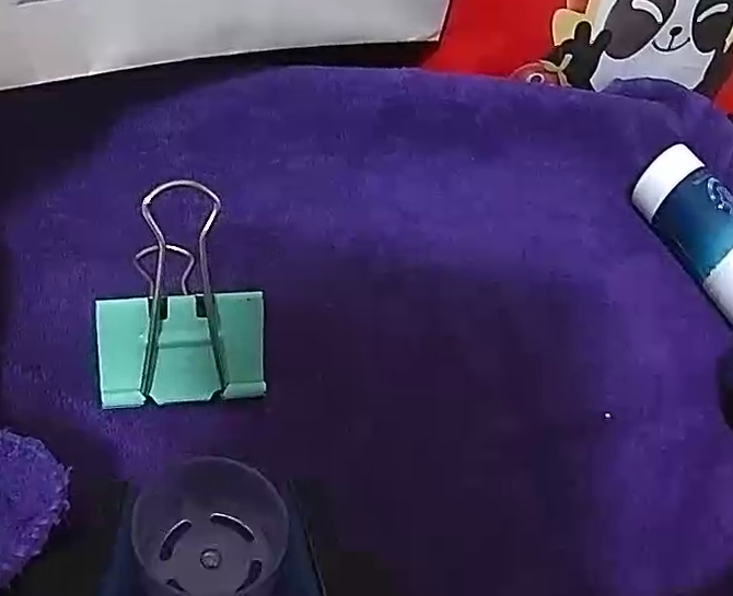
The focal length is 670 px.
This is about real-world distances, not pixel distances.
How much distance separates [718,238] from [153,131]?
21.1 centimetres

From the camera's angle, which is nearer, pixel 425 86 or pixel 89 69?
pixel 89 69

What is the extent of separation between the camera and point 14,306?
0.516 ft

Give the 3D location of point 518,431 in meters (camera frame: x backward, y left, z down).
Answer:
(-0.186, -0.044, 0.037)

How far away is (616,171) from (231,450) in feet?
0.674

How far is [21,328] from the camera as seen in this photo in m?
0.155

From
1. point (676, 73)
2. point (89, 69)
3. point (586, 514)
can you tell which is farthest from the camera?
point (676, 73)

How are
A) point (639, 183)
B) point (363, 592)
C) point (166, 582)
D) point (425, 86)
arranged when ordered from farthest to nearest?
point (639, 183) > point (425, 86) > point (166, 582) > point (363, 592)

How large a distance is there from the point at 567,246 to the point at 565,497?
3.98 inches

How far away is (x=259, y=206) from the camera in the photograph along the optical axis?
0.208 meters

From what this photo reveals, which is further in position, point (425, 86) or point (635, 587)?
point (425, 86)

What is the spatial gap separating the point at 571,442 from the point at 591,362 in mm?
33

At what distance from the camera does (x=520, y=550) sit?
0.164m

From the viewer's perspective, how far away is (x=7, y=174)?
168 millimetres

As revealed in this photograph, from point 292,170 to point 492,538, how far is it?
0.128 metres

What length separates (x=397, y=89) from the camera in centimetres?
22.4

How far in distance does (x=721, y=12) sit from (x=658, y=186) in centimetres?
10.3

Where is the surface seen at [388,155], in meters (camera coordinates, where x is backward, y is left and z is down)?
(-0.232, -0.009, -0.049)

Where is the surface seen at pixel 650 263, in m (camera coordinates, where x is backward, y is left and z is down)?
(-0.256, -0.117, -0.015)

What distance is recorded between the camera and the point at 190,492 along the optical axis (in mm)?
122

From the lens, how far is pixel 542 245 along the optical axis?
24.0 centimetres

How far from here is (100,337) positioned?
0.148 metres

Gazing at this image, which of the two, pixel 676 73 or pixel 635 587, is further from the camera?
pixel 676 73
